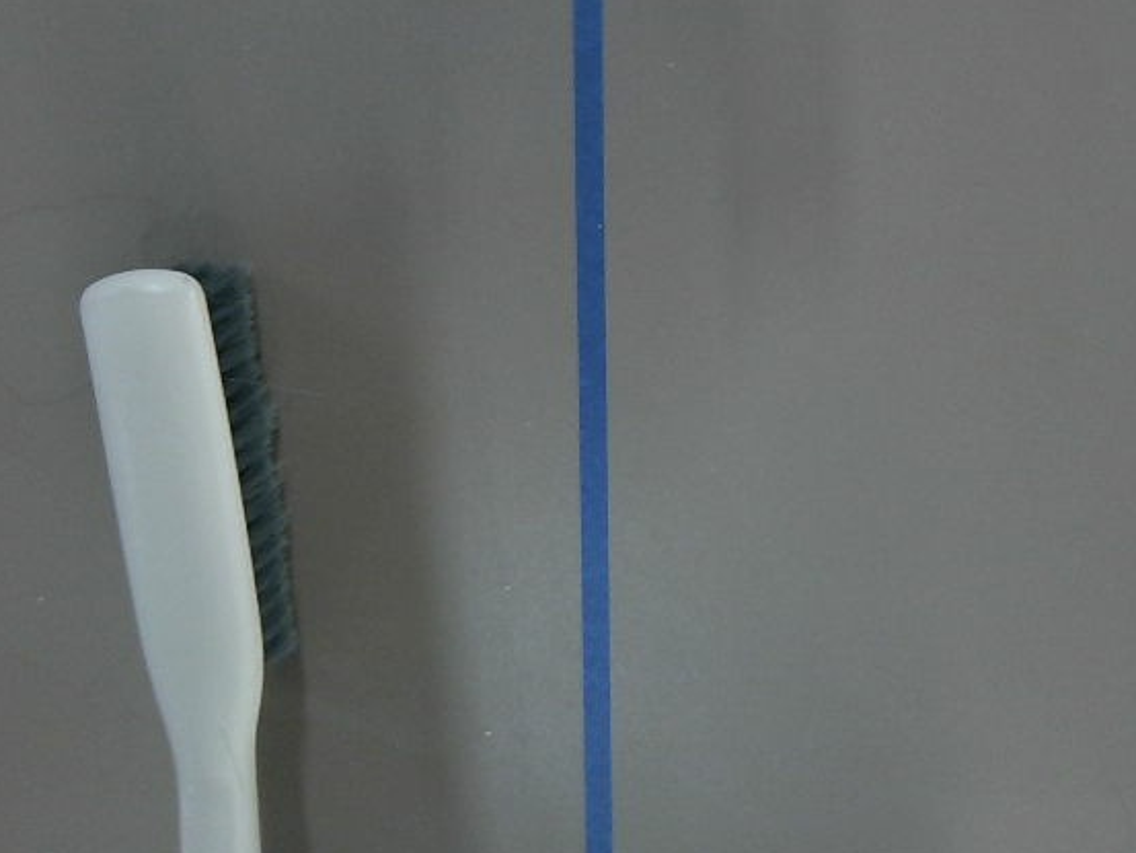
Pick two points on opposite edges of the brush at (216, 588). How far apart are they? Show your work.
Actual size ≈ 18.1 cm
Edges: (160, 270), (258, 825)
Apparent size = √((258 − 160)² + (825 − 270)²) = 564 px
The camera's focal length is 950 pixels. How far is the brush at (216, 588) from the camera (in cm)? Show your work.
Distance = focal length × actual size / apparent size = 950 × 18.1 / 564 = 30.5 cm
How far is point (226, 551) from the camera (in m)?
0.297
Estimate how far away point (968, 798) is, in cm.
34.9
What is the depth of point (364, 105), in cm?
32.5
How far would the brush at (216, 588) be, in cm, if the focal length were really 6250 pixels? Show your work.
Distance = focal length × actual size / apparent size = 6250 × 18.1 / 564 = 200.6 cm
